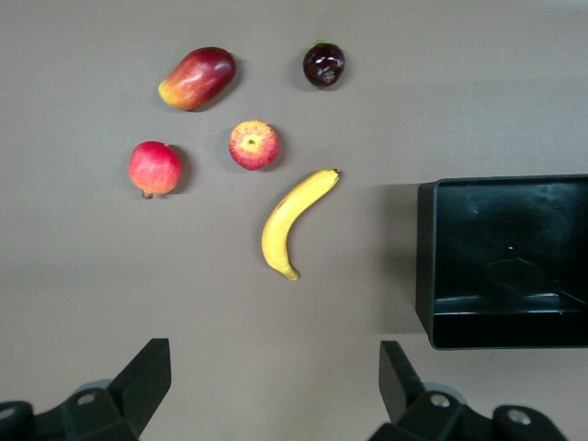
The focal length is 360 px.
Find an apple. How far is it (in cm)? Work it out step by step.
Position in the image: (254, 145)
Edges: (254, 120), (254, 170)
Size in the image = 170 - 120 = 50 px
True size: about 7.0 cm
Distance = focal length * true size / size in the image = 360 * 7.0 / 50 = 50.4 cm
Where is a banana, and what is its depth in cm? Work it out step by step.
Position in the image: (281, 219)
Edges: (274, 268), (313, 174)
Size in the image = sqrt((313 - 274)^2 + (268 - 174)^2) = 102 px
True size: about 16.1 cm
Distance = focal length * true size / size in the image = 360 * 16.1 / 102 = 56.8 cm
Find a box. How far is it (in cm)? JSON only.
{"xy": [424, 266], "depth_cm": 52.6}
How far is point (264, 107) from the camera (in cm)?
56.0
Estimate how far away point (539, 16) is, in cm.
52.5
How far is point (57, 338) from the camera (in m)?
0.63
